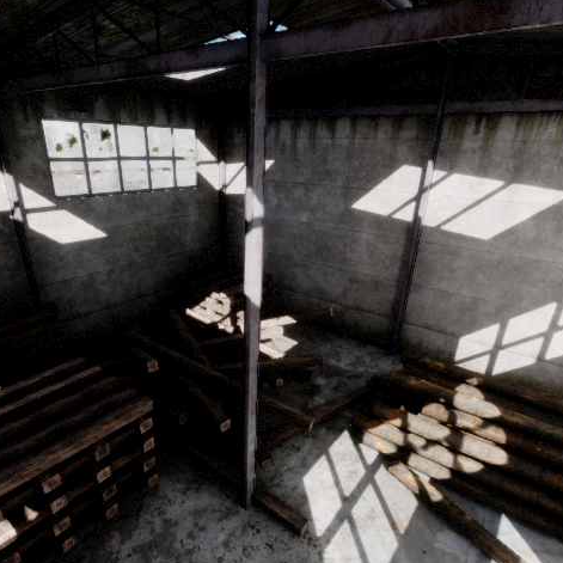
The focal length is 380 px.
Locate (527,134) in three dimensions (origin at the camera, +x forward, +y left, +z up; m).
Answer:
(9.99, -5.84, 3.44)

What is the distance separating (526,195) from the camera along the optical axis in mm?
10244

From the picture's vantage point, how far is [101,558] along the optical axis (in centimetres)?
574

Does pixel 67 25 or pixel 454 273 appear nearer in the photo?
pixel 67 25

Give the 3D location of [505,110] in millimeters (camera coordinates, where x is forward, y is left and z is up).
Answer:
(10013, -5295, 4009)

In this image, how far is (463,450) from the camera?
24.7 feet

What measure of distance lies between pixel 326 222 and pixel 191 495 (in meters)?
9.54

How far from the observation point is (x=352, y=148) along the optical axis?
12500mm

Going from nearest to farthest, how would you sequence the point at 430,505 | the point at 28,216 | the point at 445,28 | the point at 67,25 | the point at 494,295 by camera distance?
the point at 445,28 < the point at 67,25 < the point at 430,505 < the point at 28,216 < the point at 494,295

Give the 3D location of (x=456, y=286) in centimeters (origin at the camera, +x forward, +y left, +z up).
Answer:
(1162, -507, -21)

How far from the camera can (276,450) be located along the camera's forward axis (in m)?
8.42

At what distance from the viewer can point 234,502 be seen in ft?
22.9

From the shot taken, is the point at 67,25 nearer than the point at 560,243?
Yes

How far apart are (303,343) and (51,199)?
893 centimetres

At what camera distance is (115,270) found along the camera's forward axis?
12.5m

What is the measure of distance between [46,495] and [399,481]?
21.8ft

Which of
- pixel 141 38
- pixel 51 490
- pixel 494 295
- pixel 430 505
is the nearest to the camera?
pixel 51 490

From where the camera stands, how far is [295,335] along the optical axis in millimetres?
14051

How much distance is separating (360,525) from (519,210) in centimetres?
853

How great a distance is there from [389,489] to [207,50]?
819 centimetres

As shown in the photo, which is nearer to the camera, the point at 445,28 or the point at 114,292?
the point at 445,28

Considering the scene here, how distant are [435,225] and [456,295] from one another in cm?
216

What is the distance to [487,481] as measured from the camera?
7.31 metres
